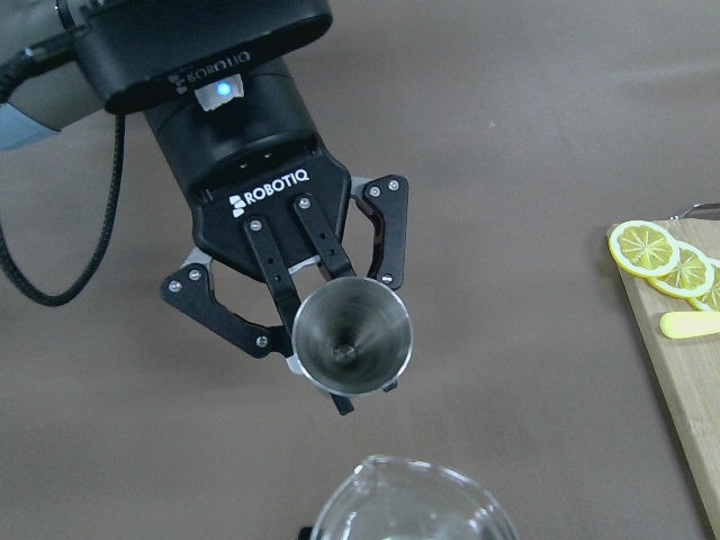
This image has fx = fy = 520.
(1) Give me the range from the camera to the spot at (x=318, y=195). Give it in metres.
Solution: 0.260 metres
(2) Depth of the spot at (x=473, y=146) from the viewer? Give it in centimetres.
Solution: 53.8 centimetres
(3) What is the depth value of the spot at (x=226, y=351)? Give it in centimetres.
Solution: 42.4 centimetres
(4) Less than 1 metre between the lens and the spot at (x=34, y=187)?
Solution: Yes
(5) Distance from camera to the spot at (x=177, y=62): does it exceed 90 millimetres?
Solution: Yes
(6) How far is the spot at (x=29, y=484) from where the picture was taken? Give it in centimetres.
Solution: 37.2 centimetres
